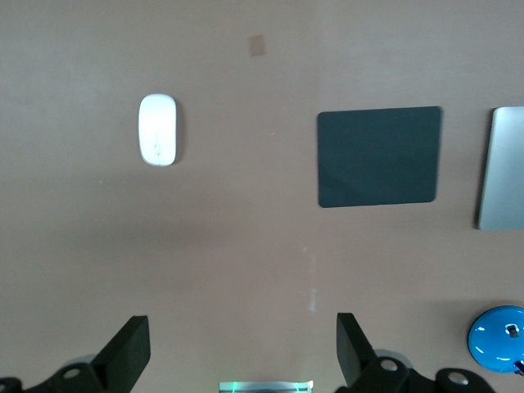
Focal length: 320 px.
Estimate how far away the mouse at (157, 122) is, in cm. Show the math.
Actual size ≈ 11.4 cm
Endpoints: (157, 93), (157, 165)
Size in pixels = 165 − 93 = 72 px
Distance = focal length × actual size ÷ size in pixels = 320 × 11.4 ÷ 72 = 50.7 cm
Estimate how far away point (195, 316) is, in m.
0.611
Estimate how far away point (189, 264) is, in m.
0.583
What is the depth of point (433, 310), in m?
0.610
